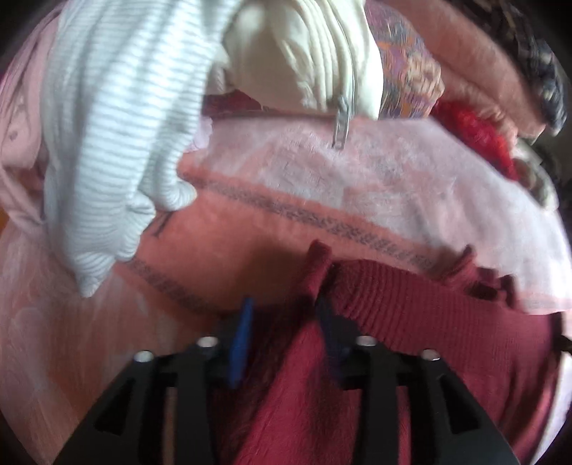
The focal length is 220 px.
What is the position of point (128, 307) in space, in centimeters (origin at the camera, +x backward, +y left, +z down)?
(-14.7, 13.3, 5.4)

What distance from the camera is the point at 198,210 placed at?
0.191 metres

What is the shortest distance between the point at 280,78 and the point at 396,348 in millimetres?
191

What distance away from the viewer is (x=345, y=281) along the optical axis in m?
0.119

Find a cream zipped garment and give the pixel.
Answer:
(315, 53)

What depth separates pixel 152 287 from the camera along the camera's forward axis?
6.16 inches

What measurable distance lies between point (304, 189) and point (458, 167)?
282 millimetres

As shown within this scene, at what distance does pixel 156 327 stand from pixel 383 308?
0.161 meters

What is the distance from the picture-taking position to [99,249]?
0.119m

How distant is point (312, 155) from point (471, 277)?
211 millimetres

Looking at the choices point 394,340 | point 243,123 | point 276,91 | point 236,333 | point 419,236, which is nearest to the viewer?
point 236,333

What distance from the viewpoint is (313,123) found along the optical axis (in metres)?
0.259

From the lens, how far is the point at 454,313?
11.7 centimetres

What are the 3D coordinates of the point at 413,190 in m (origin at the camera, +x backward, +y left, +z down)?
(-0.218, -0.148, -0.061)

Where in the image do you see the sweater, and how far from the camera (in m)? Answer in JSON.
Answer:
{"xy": [410, 322], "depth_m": 0.111}

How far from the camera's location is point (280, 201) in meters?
0.196

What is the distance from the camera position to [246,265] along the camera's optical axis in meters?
0.167

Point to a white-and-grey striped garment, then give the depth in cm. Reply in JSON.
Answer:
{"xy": [118, 136], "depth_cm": 8.1}

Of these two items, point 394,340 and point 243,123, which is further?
point 243,123
